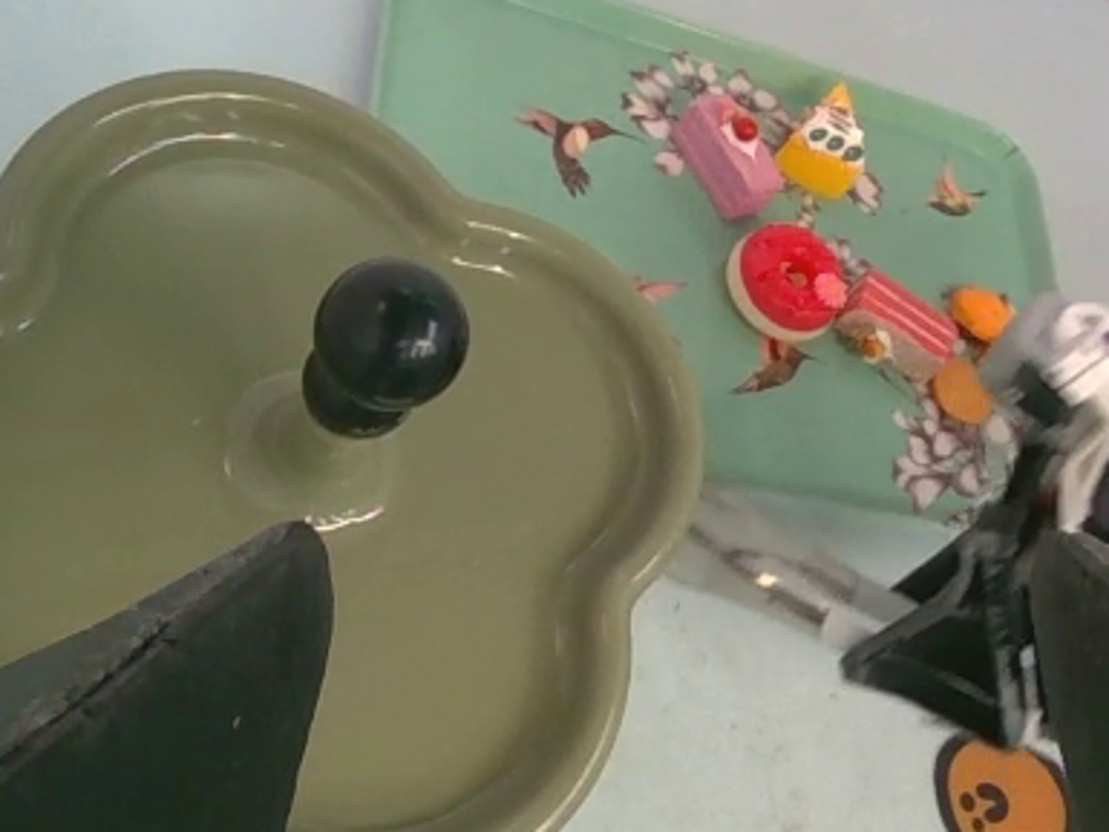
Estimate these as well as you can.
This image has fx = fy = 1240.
The z-distance from the camera to the red doughnut is 0.69 meters.
The width across the red doughnut works out to 0.06 meters.
